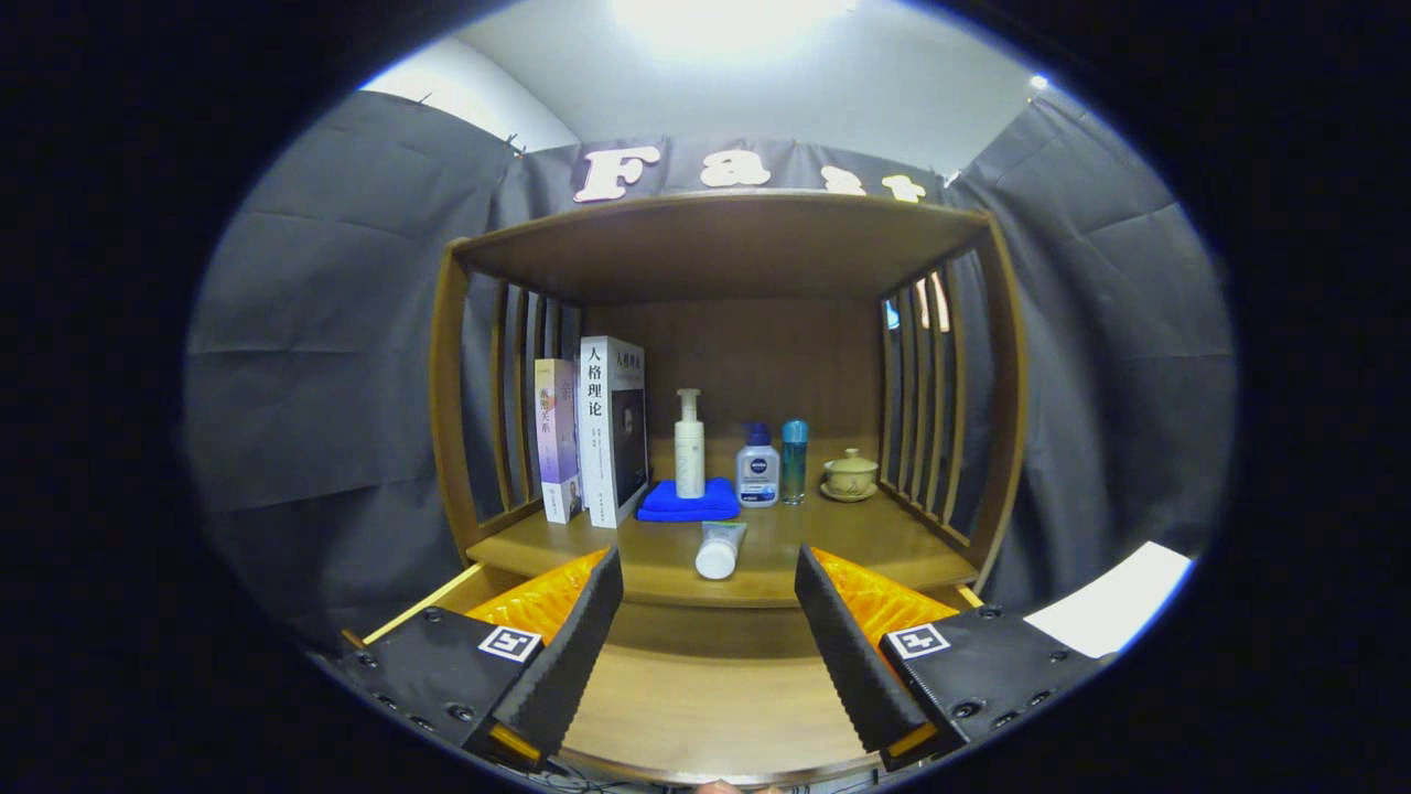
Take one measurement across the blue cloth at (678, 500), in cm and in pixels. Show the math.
Physical span ≈ 12.3 cm
Opposite edges: (643, 502), (736, 498)
Span in the image = √((736 − 643)² + (502 − 498)²) = 93 px
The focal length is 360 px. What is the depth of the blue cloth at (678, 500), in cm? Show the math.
Depth = focal length × physical span / span in the image = 360 × 12.3 / 93 = 47.6 cm
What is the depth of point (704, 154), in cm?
104.1
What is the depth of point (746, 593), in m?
0.27
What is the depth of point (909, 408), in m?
0.46
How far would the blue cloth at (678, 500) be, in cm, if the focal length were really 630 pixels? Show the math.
Depth = focal length × physical span / span in the image = 630 × 12.3 / 93 = 83.3 cm
